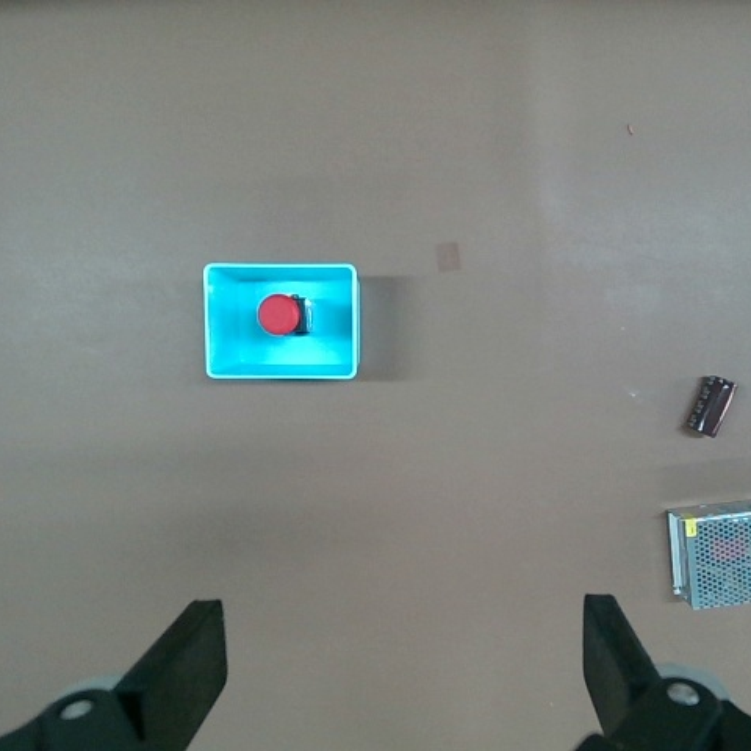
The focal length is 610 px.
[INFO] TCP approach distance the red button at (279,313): 410 mm.
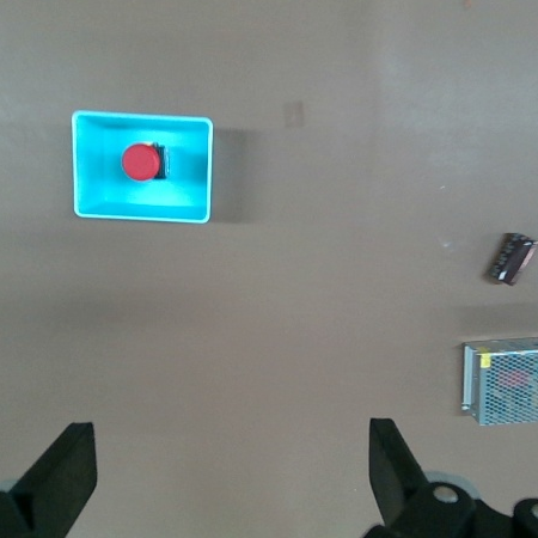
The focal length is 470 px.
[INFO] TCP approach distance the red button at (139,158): 324 mm.
